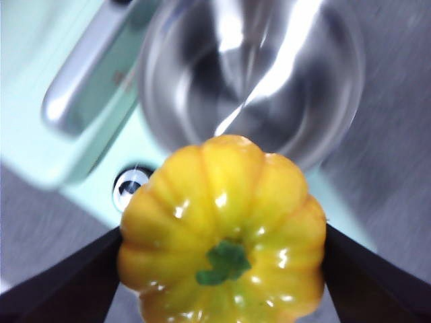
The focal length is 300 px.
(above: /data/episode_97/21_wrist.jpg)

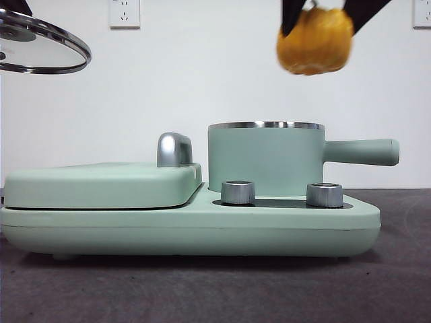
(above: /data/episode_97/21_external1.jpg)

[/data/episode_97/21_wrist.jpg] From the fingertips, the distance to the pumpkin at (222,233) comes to 29 mm.
